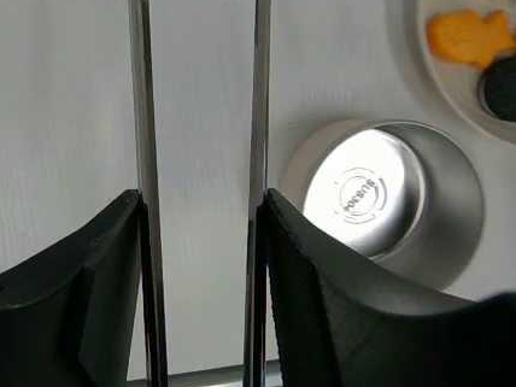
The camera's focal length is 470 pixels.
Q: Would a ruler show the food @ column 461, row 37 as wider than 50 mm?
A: No
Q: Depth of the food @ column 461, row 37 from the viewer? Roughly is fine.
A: Estimated at 31 cm.
